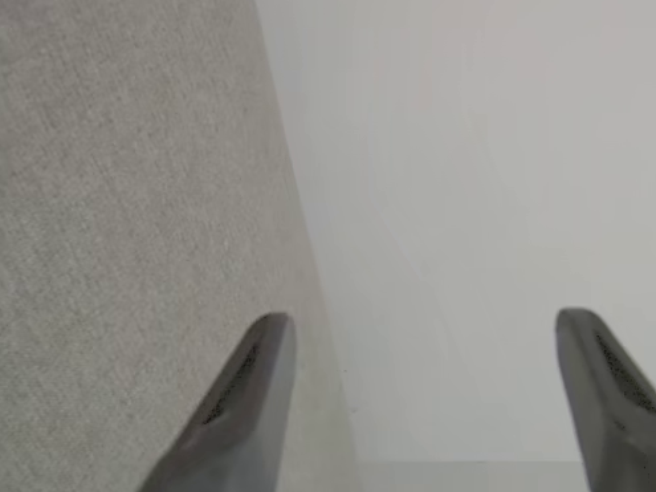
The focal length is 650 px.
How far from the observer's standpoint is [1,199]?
181mm

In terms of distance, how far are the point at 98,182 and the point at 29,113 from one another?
0.032m

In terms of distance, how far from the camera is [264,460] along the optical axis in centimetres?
8.9

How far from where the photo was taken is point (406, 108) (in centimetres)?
54.2

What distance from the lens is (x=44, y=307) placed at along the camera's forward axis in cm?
19.4

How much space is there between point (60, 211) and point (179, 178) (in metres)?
0.071

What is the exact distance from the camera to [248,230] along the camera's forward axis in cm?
33.2

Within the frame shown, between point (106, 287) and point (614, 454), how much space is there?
0.177 metres

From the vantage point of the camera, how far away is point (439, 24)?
0.498 metres

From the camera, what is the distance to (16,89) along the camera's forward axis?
0.186 metres

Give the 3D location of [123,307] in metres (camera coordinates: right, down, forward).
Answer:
(-0.066, 0.020, 0.227)

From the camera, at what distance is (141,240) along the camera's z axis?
23.8 centimetres

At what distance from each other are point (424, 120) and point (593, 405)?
0.478 metres

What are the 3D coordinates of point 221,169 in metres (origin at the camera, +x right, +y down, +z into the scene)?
(-0.047, -0.035, 0.304)

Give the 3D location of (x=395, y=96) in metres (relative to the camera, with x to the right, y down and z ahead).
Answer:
(0.056, -0.124, 0.540)

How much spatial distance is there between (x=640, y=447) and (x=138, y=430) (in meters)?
0.192

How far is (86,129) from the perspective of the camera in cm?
21.3
